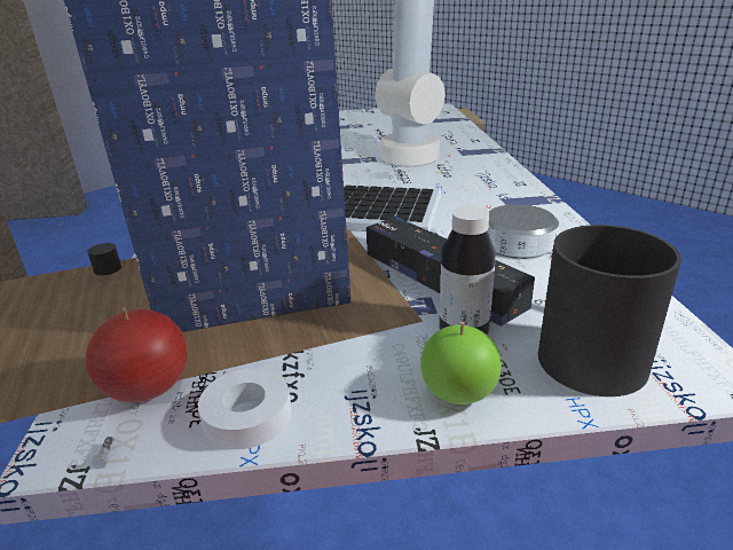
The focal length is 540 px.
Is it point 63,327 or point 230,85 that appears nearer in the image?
point 230,85

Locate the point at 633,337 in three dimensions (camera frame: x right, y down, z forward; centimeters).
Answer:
(19.2, 4.5, 38.6)

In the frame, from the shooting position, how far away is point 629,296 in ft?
1.21

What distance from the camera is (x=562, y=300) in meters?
0.40

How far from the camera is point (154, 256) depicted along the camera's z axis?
1.541 ft

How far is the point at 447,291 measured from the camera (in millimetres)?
467

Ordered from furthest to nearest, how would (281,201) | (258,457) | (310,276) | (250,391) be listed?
(310,276) → (281,201) → (250,391) → (258,457)

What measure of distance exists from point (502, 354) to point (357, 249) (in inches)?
9.71

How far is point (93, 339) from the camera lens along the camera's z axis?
1.326ft

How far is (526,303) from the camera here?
512 mm

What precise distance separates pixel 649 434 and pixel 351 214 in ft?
1.42

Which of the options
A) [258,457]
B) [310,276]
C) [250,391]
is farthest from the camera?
[310,276]

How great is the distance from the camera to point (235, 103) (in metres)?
0.43

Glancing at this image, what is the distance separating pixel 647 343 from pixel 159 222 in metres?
0.40

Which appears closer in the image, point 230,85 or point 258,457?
point 258,457

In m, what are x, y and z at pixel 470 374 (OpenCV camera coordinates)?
(0.073, 0.070, 0.381)

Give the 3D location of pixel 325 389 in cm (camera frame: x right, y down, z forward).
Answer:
(-3.3, 9.2, 43.5)

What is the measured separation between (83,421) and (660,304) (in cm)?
43.5

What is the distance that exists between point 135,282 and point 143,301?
0.05 meters

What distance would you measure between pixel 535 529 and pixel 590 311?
1151 millimetres

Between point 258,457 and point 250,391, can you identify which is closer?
point 258,457

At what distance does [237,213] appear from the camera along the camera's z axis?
18.54 inches

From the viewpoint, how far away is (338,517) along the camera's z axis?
1.39 meters
